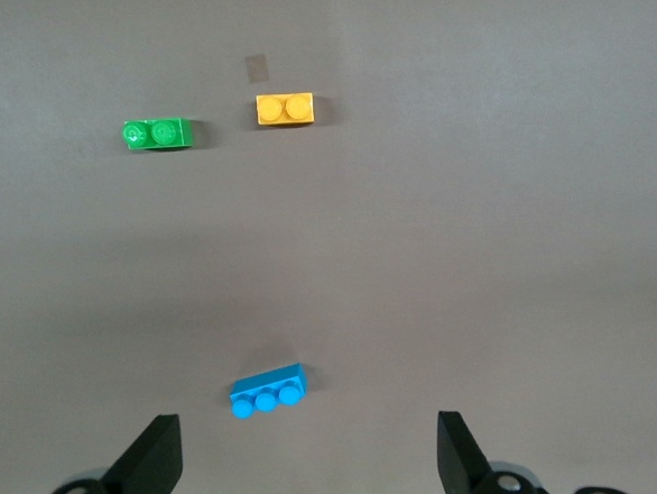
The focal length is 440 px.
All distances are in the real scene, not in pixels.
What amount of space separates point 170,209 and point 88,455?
386mm

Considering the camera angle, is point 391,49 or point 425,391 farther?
point 425,391

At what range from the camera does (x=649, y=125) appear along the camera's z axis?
531 mm

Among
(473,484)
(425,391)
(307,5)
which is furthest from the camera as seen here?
(425,391)

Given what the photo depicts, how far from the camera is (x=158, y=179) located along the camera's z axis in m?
0.54

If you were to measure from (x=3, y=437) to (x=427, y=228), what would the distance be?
659 mm

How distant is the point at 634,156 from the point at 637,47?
0.13 metres

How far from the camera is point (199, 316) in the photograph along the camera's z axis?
581 millimetres

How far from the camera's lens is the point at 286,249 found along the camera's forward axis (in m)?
0.56

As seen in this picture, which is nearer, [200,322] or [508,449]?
[200,322]

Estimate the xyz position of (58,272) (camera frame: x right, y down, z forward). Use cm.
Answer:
(-34.8, 3.3, 56.6)

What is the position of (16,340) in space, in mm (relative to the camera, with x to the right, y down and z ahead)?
(-419, 126, 585)

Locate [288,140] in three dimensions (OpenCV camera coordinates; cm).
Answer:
(-4.8, -12.9, 53.4)

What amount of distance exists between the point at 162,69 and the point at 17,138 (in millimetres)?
196

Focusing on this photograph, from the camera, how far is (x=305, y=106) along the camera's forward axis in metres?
0.47

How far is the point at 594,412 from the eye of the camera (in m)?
0.62

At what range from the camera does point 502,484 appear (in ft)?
0.33

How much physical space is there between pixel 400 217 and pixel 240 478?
0.45 meters

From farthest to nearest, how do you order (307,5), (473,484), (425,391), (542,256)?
(425,391) → (542,256) → (307,5) → (473,484)

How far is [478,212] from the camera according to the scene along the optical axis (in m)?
0.55

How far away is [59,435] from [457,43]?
2.446 ft

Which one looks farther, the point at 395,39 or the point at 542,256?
the point at 542,256

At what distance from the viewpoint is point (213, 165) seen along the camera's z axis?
0.54 metres
